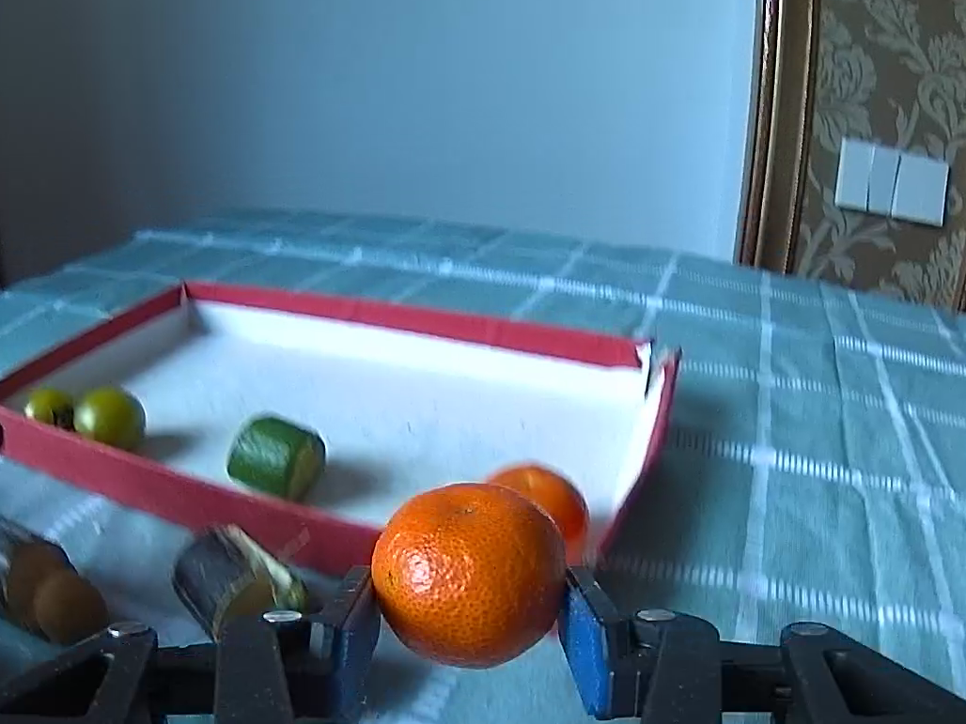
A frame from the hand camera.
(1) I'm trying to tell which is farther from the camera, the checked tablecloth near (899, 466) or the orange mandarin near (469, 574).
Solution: the checked tablecloth
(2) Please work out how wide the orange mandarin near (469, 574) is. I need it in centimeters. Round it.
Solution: 4 cm
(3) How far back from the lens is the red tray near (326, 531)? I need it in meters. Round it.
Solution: 0.23 m
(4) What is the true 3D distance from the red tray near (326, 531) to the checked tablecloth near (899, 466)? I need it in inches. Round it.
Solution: 12 in
